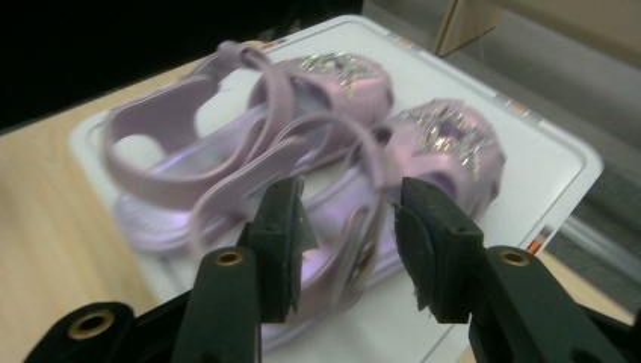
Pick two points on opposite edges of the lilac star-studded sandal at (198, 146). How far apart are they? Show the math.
Physical span ≈ 14.7 cm
Opposite edges: (117, 200), (344, 53)
Apparent span = √((344 - 117)² + (200 - 53)²) = 270 px
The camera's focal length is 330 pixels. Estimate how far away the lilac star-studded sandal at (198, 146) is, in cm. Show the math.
Depth = focal length · physical span / apparent span = 330 · 14.7 / 270 = 18.0 cm
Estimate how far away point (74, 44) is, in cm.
106.1
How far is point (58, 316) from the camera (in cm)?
29.6
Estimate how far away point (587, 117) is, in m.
1.38
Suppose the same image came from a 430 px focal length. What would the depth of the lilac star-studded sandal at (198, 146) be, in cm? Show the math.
Depth = focal length · physical span / apparent span = 430 · 14.7 / 270 = 23.4 cm
